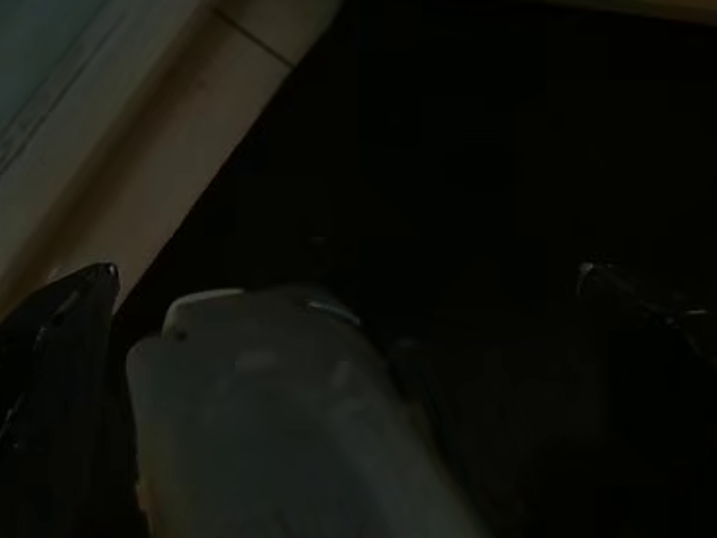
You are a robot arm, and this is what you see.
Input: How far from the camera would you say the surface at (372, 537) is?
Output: 0.132 m
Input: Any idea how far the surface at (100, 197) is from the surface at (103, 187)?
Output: 0.006 m
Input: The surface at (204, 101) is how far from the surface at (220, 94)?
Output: 0.012 m
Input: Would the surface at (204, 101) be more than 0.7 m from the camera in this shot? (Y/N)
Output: N
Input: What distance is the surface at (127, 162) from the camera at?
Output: 0.484 m
